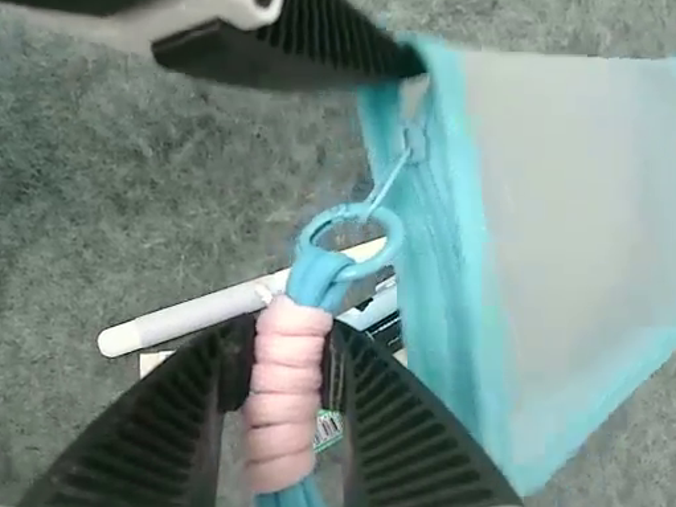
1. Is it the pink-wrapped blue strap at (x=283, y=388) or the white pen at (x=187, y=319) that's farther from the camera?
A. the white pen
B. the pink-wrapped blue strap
A. the white pen
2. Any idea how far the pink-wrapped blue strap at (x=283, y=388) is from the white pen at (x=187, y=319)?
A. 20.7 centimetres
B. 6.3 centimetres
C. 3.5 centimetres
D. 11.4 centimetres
D. 11.4 centimetres
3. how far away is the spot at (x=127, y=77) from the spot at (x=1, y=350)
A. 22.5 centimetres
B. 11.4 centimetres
B. 11.4 centimetres
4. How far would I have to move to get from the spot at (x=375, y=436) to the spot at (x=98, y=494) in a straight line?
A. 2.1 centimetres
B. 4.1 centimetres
B. 4.1 centimetres
